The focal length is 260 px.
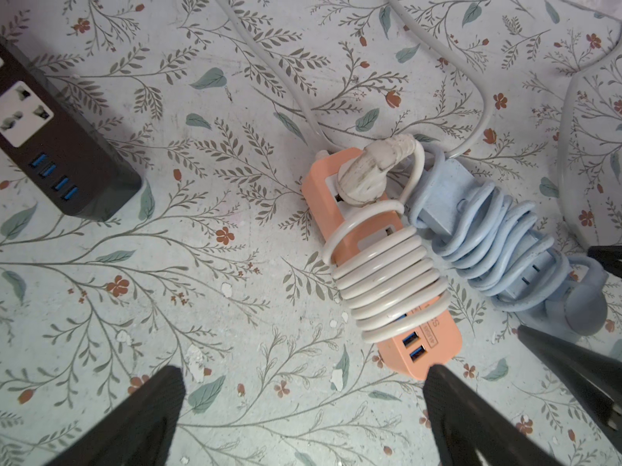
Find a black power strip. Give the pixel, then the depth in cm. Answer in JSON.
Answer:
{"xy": [56, 162], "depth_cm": 18.2}

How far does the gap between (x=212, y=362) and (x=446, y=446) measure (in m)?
0.175

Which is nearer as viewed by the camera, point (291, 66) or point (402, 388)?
point (402, 388)

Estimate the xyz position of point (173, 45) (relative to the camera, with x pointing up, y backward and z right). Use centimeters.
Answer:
(15.7, -23.0, -12.2)

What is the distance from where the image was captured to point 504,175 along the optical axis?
24.9 cm

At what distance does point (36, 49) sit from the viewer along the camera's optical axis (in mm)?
218

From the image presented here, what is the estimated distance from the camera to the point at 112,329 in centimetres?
20.1

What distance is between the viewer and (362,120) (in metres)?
0.240

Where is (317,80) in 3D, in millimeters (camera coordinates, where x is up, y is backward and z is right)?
(133, -240, 6)

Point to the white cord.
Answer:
(390, 278)

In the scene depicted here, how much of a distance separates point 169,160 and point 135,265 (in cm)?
8.4

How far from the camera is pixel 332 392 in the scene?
0.212m

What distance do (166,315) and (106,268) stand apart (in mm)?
59

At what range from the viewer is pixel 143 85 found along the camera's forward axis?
0.224m

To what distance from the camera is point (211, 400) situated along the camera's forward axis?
203 mm

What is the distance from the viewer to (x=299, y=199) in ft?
0.744

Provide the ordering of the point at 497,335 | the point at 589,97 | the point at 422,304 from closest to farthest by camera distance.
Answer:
the point at 422,304, the point at 497,335, the point at 589,97

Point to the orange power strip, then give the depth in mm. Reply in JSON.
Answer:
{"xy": [435, 346], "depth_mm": 170}

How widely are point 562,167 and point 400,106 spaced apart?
0.557 feet

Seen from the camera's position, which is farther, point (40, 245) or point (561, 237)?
point (561, 237)
